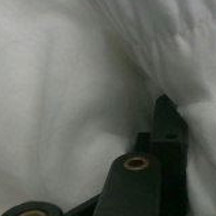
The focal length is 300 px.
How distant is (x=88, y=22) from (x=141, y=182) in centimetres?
7.9

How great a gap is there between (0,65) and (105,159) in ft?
0.172

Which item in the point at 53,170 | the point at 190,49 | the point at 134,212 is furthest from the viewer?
the point at 53,170

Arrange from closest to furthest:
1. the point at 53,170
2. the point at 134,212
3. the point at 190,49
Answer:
the point at 134,212
the point at 190,49
the point at 53,170

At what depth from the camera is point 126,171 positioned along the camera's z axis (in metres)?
0.069

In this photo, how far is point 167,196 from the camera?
7.7cm

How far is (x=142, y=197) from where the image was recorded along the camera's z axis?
0.199 feet

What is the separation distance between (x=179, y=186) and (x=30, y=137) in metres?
0.056

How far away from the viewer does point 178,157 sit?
0.074 meters

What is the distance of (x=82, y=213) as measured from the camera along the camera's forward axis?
0.068 meters

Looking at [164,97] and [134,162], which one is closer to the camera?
[134,162]

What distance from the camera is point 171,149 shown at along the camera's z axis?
0.074 m

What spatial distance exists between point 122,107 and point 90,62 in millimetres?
21

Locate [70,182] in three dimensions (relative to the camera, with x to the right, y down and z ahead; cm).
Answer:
(-1.2, 2.5, 10.3)

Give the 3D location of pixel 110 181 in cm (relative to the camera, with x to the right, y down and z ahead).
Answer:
(0.1, 1.6, 6.6)

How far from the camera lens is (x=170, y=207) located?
0.077 metres

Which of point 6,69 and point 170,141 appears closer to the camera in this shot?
point 170,141

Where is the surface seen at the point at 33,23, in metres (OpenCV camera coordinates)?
(-0.028, -0.033, 0.126)

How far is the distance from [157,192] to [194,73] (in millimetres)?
34

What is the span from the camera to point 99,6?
9.0cm

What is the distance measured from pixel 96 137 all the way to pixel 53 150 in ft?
0.047

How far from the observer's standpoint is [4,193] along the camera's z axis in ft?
0.349
